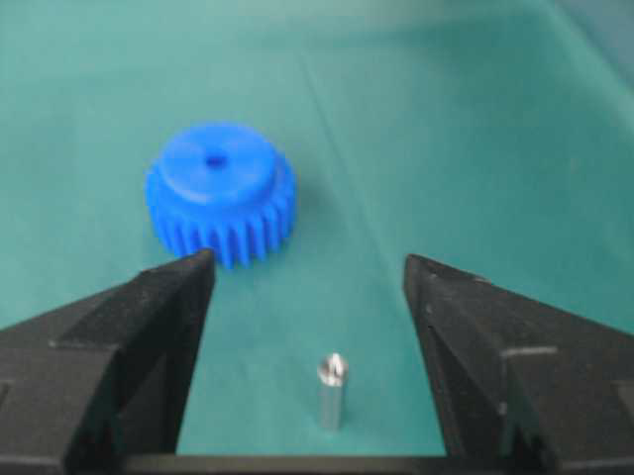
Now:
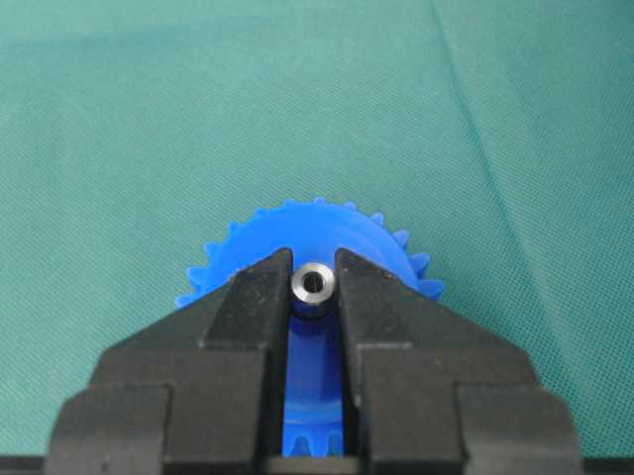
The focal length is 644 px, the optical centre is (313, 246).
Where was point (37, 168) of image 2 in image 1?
[59, 137]
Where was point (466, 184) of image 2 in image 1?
[316, 137]
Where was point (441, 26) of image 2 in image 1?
[305, 62]
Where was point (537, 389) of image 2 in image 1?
on the gripper
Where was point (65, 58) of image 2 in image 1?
[76, 83]
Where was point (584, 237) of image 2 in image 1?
[382, 159]
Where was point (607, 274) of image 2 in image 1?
[393, 175]
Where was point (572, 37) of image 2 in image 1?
[382, 66]
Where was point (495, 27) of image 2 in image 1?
[337, 62]
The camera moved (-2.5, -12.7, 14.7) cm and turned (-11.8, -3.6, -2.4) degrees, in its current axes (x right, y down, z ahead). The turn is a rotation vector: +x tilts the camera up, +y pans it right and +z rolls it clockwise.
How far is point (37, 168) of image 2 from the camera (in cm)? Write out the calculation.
Same point in image 1: (59, 137)
Lens distortion: small
With the camera's turn undone = (59, 137) rotated by (11.8, 3.6, 2.4) degrees = (99, -13)
Shift in y = -13 - 168 = -181 px
Pixels from centre = -13 - 246 = -259 px
Depth = (focal length * move down - pixels from centre * move ahead) / shift = (644 * (-12.7) - (-259) * 14.7) / (-181) = (-8178.8 - (-3807.3)) / (-181) = -4371.5 / (-181) = 24.2 cm
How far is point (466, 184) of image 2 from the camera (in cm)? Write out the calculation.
Same point in image 1: (316, 137)
Lens distortion: small
With the camera's turn undone = (316, 137) rotated by (11.8, 3.6, 2.4) degrees = (366, -6)
Shift in y = -6 - 184 = -190 px
Pixels from centre = -6 - 246 = -252 px
Depth = (focal length * move down - pixels from centre * move ahead) / shift = (644 * (-12.7) - (-252) * 14.7) / (-190) = (-8178.8 - (-3704.4)) / (-190) = -4474.4 / (-190) = 23.5 cm
